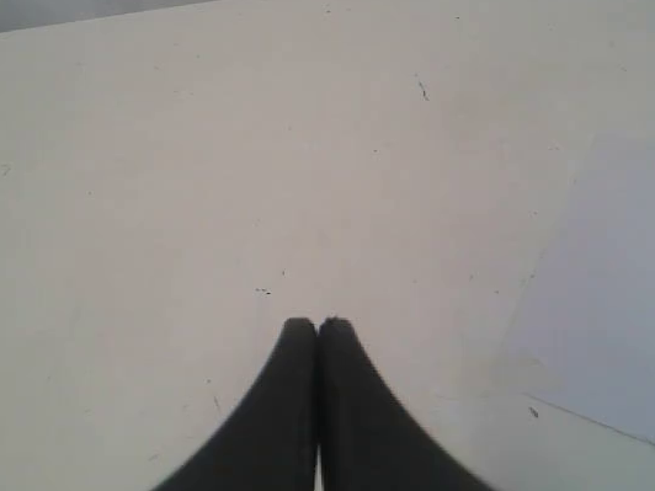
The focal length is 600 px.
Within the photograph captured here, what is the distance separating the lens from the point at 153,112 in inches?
19.88

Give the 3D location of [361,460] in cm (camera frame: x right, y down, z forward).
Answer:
(0.4, 2.5, 7.3)

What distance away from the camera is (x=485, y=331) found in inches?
11.89

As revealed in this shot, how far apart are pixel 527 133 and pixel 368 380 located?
36.5 centimetres

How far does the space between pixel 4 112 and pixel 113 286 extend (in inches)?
11.25

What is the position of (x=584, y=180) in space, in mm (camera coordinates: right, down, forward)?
(158, -41, 378)

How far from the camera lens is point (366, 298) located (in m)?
0.327

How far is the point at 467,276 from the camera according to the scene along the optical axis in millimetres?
330

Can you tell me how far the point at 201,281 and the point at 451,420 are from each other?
16.0 centimetres

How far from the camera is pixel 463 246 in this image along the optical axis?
0.347 metres

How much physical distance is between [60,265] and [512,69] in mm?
366

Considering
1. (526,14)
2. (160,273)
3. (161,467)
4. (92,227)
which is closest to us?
(161,467)

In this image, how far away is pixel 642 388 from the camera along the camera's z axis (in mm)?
270

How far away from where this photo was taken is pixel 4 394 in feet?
1.021

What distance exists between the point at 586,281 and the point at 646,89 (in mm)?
204

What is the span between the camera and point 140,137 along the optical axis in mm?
480

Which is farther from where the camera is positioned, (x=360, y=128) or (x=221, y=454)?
(x=360, y=128)

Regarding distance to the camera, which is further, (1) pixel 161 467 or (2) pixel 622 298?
(2) pixel 622 298

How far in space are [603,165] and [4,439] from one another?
1.206 ft

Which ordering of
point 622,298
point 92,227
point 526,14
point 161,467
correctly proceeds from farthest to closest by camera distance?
point 526,14 → point 92,227 → point 622,298 → point 161,467

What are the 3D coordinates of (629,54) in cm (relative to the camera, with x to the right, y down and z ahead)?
(23.7, -15.0, 47.8)

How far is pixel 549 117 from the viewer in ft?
1.411
